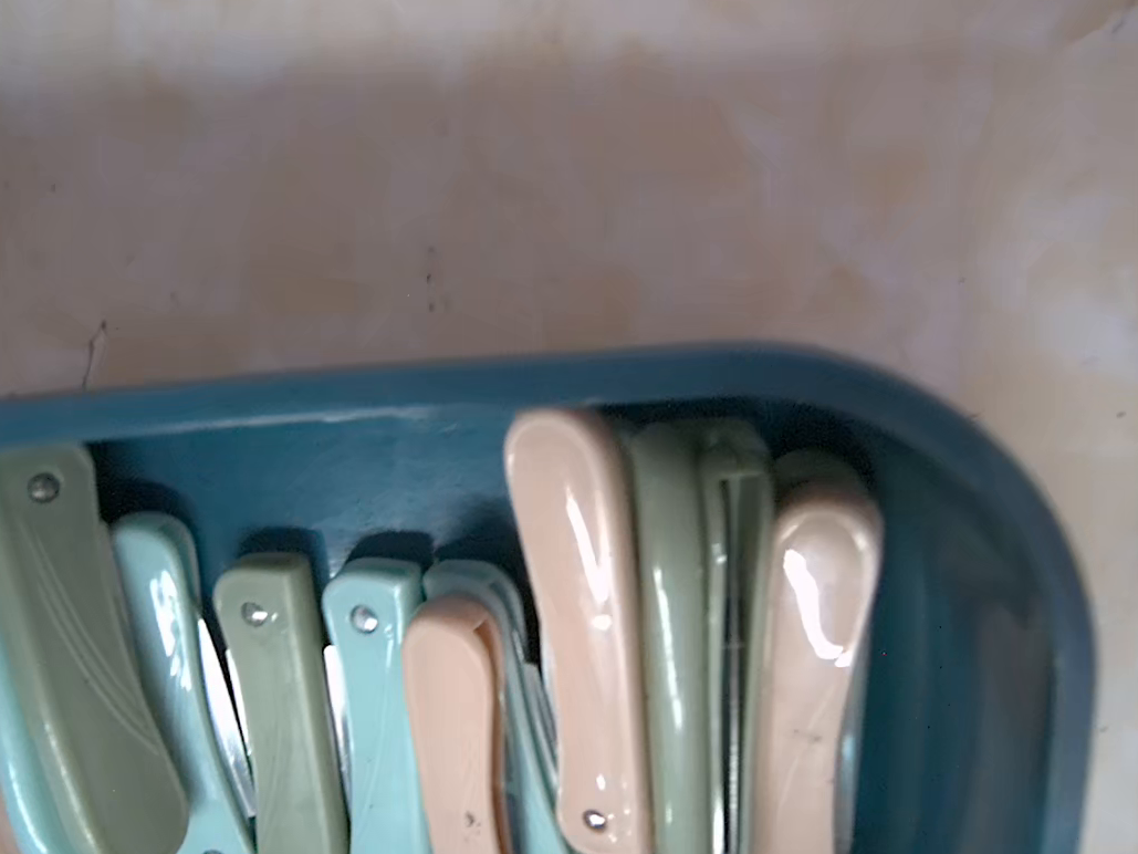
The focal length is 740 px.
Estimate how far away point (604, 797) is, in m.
0.163
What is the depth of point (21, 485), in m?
0.148
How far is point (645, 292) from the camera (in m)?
0.152
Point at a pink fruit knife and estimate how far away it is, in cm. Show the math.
Position in the image: (581, 634)
Edges: (541, 645), (639, 630)
Size in the image = sqrt((639 - 541)^2 + (645 - 630)^2) = 99 px
True size: about 2.1 cm
Depth = focal length * true size / size in the image = 740 * 2.1 / 99 = 15.7 cm
